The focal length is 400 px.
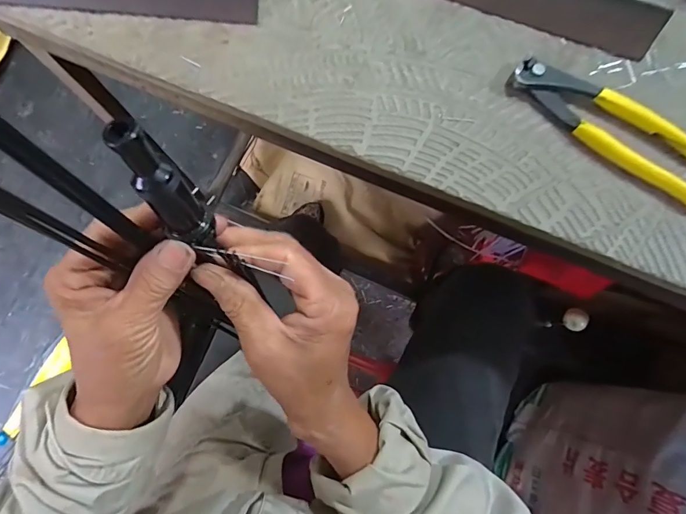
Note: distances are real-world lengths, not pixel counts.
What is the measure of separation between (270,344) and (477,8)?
31.4 cm

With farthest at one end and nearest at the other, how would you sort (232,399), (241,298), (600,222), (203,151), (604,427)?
(203,151), (604,427), (232,399), (600,222), (241,298)

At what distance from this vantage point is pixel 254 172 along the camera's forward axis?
1120mm

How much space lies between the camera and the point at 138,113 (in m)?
1.163

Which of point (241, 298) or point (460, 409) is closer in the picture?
point (241, 298)

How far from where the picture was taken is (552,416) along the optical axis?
37.32 inches

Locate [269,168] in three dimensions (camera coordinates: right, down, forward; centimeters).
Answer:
(-20.7, -24.6, 111.3)

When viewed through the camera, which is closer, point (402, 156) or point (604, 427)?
point (402, 156)

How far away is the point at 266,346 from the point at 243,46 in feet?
0.802

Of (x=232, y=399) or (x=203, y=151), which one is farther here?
(x=203, y=151)

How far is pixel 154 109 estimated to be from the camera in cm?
119.1

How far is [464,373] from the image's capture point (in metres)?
0.442

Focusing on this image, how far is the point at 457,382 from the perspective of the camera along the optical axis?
17.30 inches

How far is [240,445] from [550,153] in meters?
0.386

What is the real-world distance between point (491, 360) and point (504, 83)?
0.281 meters

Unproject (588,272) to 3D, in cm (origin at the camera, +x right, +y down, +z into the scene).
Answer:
(39.8, 2.6, 68.6)

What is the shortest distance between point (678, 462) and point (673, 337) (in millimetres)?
264

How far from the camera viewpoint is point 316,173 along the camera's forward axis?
996 millimetres

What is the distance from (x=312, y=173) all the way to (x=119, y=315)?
0.846 m

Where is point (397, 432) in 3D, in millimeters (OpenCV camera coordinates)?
(35, 115, 267)

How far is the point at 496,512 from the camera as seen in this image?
0.951 feet

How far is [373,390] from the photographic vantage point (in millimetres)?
301

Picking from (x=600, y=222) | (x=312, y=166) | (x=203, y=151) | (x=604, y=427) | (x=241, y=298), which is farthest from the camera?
(x=203, y=151)
